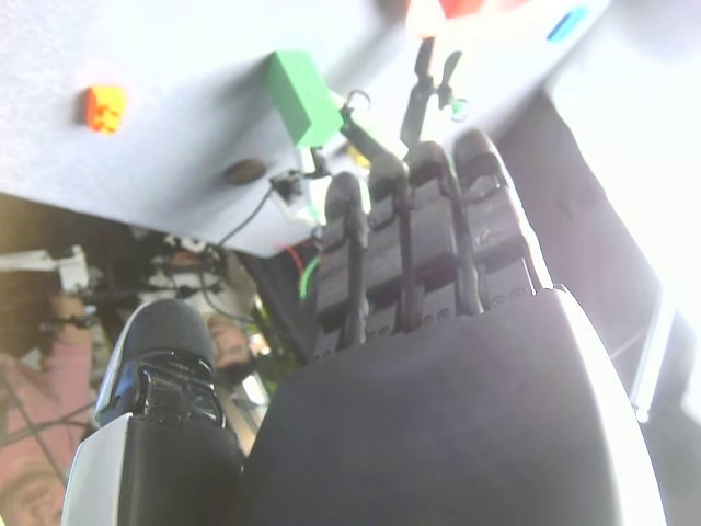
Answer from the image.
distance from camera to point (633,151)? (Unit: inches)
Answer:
21.6in
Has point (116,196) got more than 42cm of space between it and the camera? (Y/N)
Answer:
N
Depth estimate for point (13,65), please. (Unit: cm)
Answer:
17.4cm
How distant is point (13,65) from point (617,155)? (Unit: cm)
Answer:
69.5cm
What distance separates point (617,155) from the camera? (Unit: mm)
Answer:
568mm
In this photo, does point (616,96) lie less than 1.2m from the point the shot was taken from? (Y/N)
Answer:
Y
